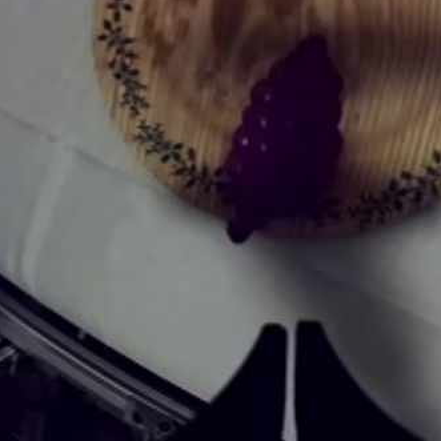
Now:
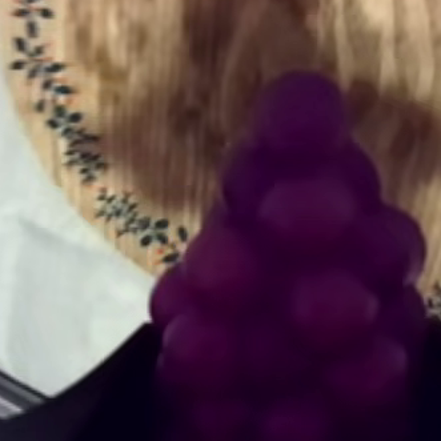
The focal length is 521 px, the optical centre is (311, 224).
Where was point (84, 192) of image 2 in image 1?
[129, 122]
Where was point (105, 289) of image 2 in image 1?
[128, 205]
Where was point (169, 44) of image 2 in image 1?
[201, 32]
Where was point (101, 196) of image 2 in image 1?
[141, 125]
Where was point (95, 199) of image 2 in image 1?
[136, 127]
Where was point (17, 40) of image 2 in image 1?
[106, 22]
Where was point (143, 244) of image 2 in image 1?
[162, 160]
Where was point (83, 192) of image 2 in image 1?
[128, 123]
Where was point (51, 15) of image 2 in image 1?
[130, 8]
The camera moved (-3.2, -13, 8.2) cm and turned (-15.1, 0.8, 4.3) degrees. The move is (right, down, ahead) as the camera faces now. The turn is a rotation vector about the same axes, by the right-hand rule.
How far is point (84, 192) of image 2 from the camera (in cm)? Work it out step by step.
Match in image 1: (129, 122)
Lens distortion: too large to triangulate
Depth by eye ≈ 22.3 cm
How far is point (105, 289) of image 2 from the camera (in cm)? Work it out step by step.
Match in image 1: (128, 205)
Lens distortion: too large to triangulate
Depth by eye ≈ 25.6 cm
